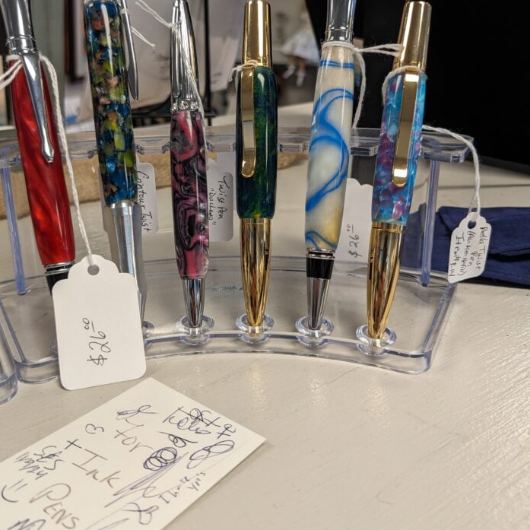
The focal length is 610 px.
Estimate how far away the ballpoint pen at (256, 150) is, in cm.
22.7
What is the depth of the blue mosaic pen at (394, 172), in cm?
22.2
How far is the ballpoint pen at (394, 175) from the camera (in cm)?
22.2
